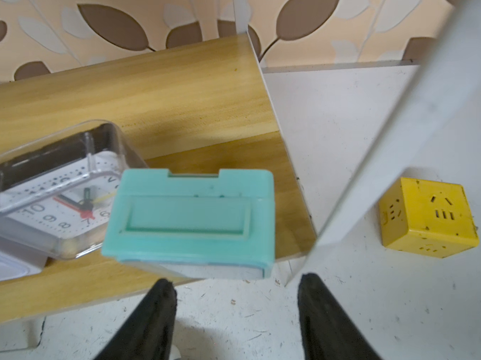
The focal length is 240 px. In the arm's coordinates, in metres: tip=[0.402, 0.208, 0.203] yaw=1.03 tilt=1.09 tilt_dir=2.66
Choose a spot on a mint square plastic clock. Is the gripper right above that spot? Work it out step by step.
Mint square plastic clock: pixel (189, 220)
Spot straight below the gripper: (253, 321)
Error right in the picture ≈ -0.013 m
Error up in the picture ≈ 0.018 m
Picture right, in the arm's axes = (cos(yaw), sin(yaw)) = (cos(1.03), sin(1.03)) = (0.515, 0.857)
Picture up, in the arm's axes = (-sin(yaw), cos(yaw)) = (-0.857, 0.515)
Move = error right × picture right + error up × picture up = -0.013 × (0.515, 0.857) + 0.018 × (-0.857, 0.515) = (-0.022, -0.002) m
Goal = tip + move = (0.402, 0.208) + (-0.022, -0.002) = (0.380, 0.206) m
Length of the move = √((-0.022)² + (-0.002)²) = 0.022 m
Lined up (within 0.02 m)? 0.022 ≥ 0.02, so no
